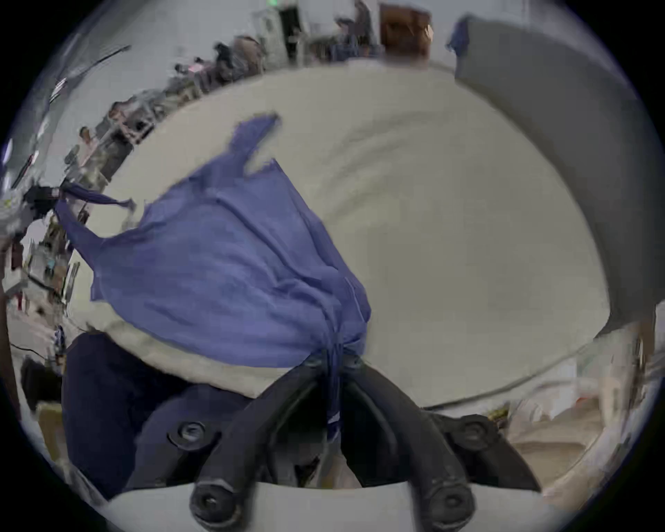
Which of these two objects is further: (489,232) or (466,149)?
(466,149)

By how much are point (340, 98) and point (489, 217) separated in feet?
2.213

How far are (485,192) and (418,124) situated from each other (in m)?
0.297

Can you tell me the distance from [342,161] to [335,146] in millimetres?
59

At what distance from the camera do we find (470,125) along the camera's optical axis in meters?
0.472

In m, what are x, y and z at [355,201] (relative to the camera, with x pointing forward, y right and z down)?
(0.344, 0.041, -0.117)

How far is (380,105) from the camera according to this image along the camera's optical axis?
1.716ft

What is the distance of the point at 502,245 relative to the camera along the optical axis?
10.82 inches

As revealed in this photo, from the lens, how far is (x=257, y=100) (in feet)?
2.246

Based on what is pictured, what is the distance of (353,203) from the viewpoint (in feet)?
1.127

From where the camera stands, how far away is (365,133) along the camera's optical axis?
0.410 meters

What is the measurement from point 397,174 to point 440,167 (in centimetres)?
11.4

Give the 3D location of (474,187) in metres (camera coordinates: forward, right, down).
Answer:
(0.331, 0.306, -0.171)

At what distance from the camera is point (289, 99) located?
0.617m

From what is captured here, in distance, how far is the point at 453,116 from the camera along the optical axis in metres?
0.497

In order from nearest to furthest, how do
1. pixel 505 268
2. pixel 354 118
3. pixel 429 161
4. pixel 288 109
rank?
1. pixel 505 268
2. pixel 429 161
3. pixel 354 118
4. pixel 288 109

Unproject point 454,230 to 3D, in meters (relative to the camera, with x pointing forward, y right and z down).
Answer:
(0.302, 0.215, -0.063)

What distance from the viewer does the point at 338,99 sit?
22.33 inches

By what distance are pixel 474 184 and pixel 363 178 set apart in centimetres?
25.2

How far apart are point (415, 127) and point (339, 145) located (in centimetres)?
25.0

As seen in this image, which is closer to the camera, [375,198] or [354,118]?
[375,198]

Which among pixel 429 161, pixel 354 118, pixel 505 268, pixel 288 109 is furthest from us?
pixel 288 109

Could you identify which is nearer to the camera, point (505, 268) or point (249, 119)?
point (505, 268)
